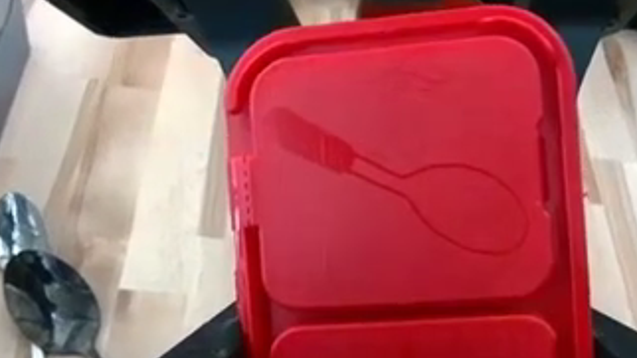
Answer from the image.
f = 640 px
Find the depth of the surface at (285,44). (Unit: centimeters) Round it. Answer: 9 cm
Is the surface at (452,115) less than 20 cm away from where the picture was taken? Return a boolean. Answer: True
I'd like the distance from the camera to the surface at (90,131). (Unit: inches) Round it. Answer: 19 in
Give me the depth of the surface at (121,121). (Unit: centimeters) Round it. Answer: 49 cm
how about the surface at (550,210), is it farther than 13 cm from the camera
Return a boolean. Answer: False
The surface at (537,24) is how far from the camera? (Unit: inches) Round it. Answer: 3 in
